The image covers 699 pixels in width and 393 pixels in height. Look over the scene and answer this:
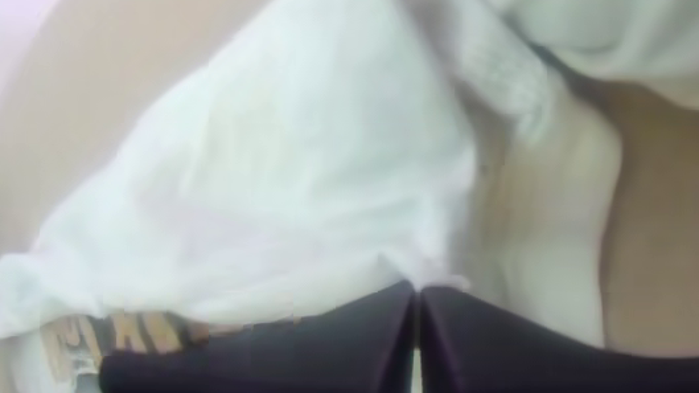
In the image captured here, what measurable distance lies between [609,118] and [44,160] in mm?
423

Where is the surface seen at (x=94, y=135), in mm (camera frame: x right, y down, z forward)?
(-183, -39, 283)

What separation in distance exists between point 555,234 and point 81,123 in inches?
12.83

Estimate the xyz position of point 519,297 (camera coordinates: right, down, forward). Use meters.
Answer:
(0.048, 0.029, 0.121)

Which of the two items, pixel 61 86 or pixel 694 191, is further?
pixel 61 86

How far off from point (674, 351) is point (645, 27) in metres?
0.10

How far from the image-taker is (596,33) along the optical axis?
9.0 cm

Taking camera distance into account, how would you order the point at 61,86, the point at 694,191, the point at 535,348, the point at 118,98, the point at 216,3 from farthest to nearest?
the point at 61,86
the point at 118,98
the point at 216,3
the point at 694,191
the point at 535,348

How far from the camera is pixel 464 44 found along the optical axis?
9.9 cm

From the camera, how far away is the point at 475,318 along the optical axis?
71 mm

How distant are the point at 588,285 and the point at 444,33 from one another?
0.265 ft

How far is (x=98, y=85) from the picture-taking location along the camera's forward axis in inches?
11.28

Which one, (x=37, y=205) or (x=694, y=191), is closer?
(x=694, y=191)

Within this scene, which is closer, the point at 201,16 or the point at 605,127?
the point at 605,127

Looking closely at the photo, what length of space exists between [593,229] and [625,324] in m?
0.04

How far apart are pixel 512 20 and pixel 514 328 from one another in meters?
0.07

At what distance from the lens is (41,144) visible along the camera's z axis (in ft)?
1.15

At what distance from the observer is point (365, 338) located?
65 millimetres

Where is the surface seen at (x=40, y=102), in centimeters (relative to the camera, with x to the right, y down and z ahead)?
(-30.7, -8.4, 36.2)

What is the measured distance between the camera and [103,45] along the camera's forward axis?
0.29m

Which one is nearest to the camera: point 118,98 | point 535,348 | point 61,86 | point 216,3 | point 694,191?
point 535,348

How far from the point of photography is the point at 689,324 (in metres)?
0.11

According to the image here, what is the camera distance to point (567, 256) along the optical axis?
116 mm
